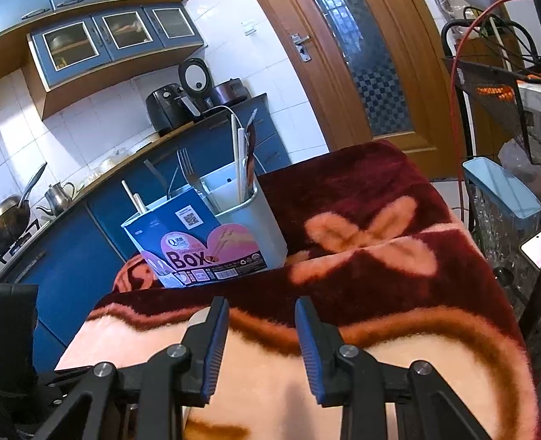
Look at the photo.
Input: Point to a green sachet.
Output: not in the image
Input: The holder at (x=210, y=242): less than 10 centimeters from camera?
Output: no
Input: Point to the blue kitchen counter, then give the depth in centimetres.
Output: (x=66, y=242), 60.9 centimeters
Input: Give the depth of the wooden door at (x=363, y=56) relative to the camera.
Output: 107.8 centimeters
